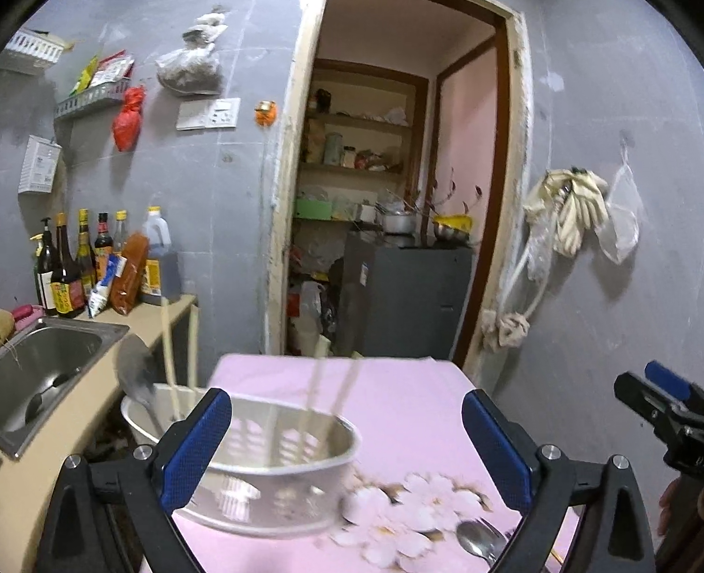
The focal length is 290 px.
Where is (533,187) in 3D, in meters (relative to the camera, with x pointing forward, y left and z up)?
(0.783, -0.601, 0.339)

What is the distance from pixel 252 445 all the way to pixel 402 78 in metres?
2.267

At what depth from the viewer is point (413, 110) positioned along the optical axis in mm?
1793

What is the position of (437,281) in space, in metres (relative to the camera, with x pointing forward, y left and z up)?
(1.259, -0.381, 0.024)

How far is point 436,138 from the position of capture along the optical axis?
67.67 inches

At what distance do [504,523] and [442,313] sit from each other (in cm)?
114.3

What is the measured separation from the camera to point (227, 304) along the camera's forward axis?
2.486 ft

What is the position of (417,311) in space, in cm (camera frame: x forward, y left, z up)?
(127.1, -29.4, -11.1)

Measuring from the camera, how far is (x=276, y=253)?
0.751m

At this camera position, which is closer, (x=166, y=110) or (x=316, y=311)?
(x=166, y=110)

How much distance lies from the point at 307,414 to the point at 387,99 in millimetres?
2261

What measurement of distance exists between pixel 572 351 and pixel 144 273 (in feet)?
3.918

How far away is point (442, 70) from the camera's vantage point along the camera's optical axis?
1566mm

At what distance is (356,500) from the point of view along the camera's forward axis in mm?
244

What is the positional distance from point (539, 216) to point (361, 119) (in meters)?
1.531

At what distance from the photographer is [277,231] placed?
0.735 metres

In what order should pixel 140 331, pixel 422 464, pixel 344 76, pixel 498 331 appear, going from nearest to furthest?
1. pixel 422 464
2. pixel 140 331
3. pixel 498 331
4. pixel 344 76

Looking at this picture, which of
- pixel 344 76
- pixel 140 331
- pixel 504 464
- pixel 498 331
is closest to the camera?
pixel 504 464

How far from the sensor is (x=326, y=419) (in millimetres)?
213

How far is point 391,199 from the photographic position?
1.998m

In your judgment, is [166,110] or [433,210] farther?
[433,210]

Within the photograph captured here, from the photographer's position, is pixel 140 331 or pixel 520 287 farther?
pixel 520 287

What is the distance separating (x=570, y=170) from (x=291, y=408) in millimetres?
879
